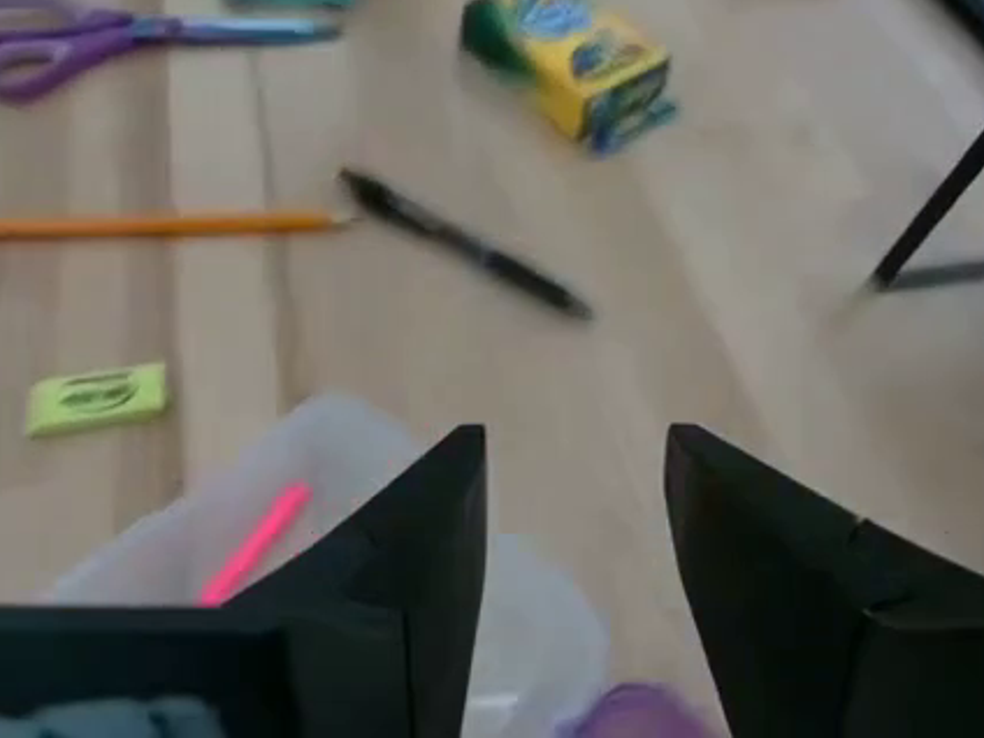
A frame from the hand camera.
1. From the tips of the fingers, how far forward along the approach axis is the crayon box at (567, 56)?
33.1 cm
